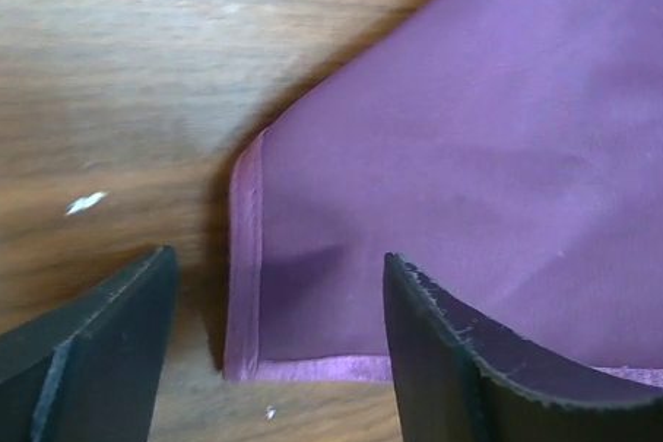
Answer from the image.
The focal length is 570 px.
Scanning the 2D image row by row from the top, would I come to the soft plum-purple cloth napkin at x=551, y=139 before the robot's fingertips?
Yes
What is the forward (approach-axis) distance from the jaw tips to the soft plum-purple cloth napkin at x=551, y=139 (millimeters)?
55 mm
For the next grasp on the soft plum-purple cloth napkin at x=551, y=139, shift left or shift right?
Right
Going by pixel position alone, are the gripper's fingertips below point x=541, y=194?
Yes
